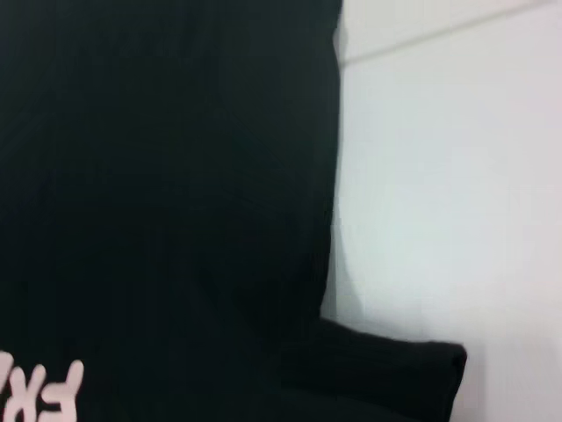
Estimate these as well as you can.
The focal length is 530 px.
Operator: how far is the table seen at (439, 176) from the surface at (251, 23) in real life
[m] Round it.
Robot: ~0.22 meters
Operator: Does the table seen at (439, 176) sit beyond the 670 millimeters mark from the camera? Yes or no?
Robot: no
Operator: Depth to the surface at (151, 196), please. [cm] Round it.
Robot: ~41 centimeters
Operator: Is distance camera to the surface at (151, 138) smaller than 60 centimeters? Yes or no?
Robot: yes
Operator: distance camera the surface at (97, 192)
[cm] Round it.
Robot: ~44 centimeters
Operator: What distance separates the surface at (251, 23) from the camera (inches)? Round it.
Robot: ~17 inches
